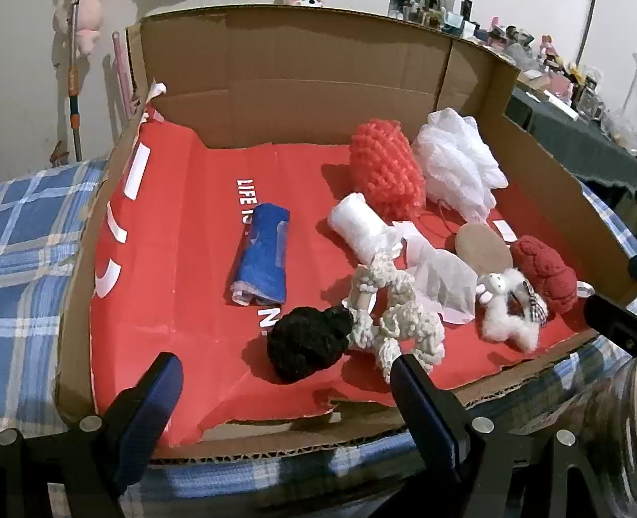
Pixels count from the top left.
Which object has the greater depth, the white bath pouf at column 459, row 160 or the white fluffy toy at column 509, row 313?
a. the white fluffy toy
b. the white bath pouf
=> b
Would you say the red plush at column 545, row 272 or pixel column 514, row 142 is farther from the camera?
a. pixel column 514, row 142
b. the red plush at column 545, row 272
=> a
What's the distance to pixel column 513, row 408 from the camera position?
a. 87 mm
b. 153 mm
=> b
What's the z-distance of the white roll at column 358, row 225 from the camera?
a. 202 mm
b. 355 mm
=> a
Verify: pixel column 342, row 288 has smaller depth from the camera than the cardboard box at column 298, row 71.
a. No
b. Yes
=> b
